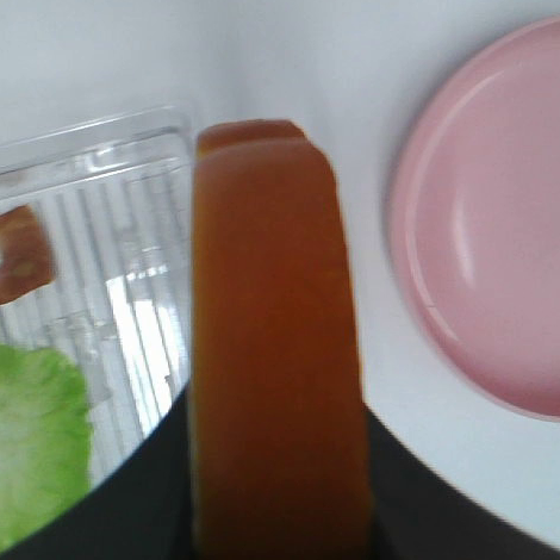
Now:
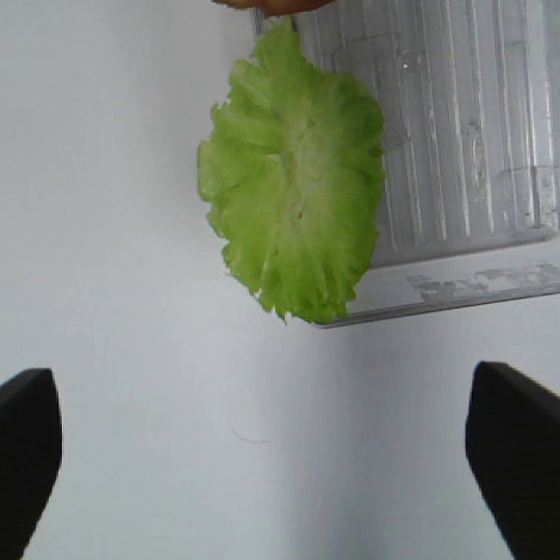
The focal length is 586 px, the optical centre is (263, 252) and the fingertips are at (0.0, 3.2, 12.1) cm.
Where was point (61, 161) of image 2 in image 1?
out of view
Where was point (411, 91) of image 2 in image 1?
[108, 356]
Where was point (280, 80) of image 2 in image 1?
out of view
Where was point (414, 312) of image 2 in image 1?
out of view
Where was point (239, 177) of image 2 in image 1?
out of view
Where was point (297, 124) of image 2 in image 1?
out of view
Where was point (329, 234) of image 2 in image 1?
[24, 503]
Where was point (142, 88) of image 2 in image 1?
out of view
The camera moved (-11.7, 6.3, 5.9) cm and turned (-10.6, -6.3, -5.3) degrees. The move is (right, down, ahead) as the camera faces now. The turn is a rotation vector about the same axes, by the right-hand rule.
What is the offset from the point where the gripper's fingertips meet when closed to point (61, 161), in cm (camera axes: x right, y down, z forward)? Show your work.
Match in image 1: out of view, so can't triangulate
Depth ≈ 27.9 cm
Right of the camera = (x - centre x) · depth / focal length = (61 - 263) · 27.9 / 586 = -9.6 cm
Down from the camera = (y - centre y) · depth / focal length = (161 - 252) · 27.9 / 586 = -4.3 cm
Offset = (right, down, depth) - fingertips = (-9.6, -4.3, 27.9) - (0.0, 3.2, 12.1) = (-9.6, -7.5, 15.8) cm
Would the fingertips close on that exact spot? no
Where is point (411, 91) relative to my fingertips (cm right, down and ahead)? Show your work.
Match in image 1: (108, 356)
Lens distortion: small
Without the rotation = (108, 356) rotated by (10.6, 6.3, 5.3) degrees = (173, 234)
Parallax in x = 173 - 411 = -238 px
Pixels from centre = 173 - 263 = -90 px
Depth = (focal length · move right - pixels from centre · move ahead) / parallax = (586 · (-11.7) - (-90) · 5.9) / (-238) = (-6856.2 - (-531)) / (-238) = -6325.2 / (-238) = 26.6 cm
Right of the camera = (x - centre x) · depth / focal length = (411 - 263) · 26.6 / 586 = 6.7 cm
Down from the camera = (y - centre y) · depth / focal length = (91 - 252) · 26.6 / 586 = -7.3 cm
Offset = (right, down, depth) - fingertips = (6.7, -7.3, 26.6) - (0.0, 3.2, 12.1) = (6.7, -10.5, 14.5) cm
Would the fingertips close on that exact spot? no
